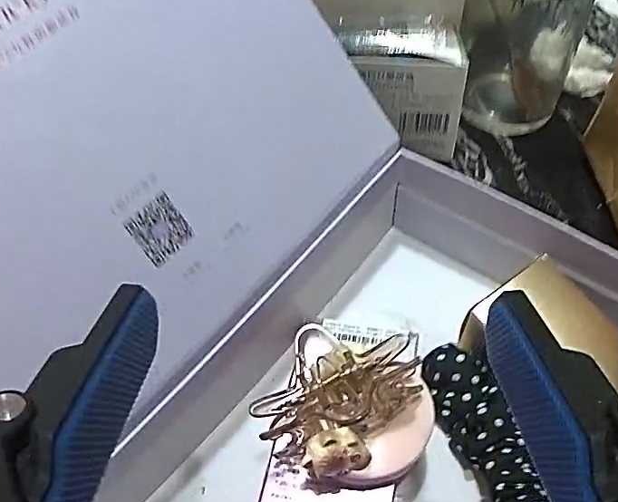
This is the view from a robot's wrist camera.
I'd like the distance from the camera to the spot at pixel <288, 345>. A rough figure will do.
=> 0.25 m
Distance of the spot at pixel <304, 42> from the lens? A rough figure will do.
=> 0.21 m
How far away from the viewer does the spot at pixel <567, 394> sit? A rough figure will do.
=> 0.08 m
